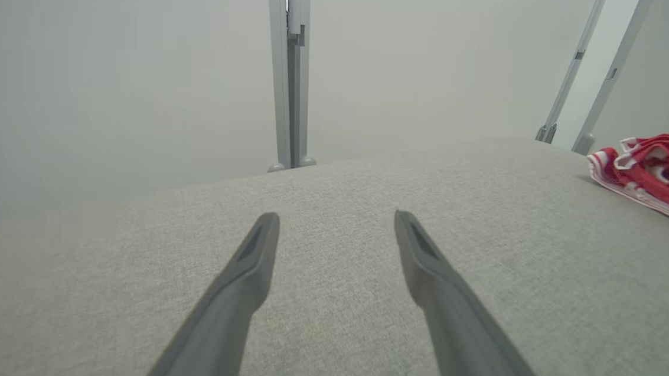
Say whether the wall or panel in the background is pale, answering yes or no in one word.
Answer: yes
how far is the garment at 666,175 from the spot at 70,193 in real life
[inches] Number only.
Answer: 30.2
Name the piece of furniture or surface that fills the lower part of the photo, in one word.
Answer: table
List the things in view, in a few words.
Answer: red and white cloth, grey metal posts, gripper fingers
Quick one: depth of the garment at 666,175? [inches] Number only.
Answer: 10.7
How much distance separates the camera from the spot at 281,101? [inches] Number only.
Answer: 21.9
